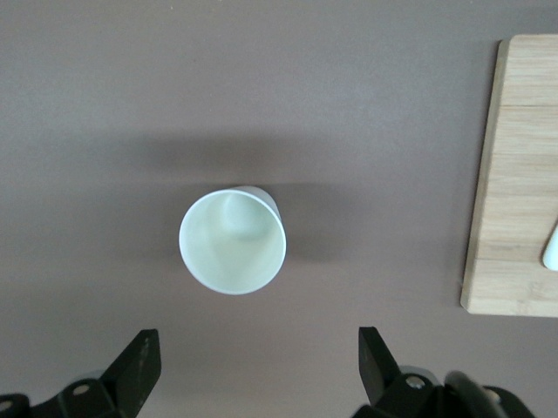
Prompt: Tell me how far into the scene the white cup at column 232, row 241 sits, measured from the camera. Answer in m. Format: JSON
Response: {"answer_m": 0.308}

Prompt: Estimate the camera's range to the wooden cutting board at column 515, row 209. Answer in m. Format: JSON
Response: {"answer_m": 0.285}

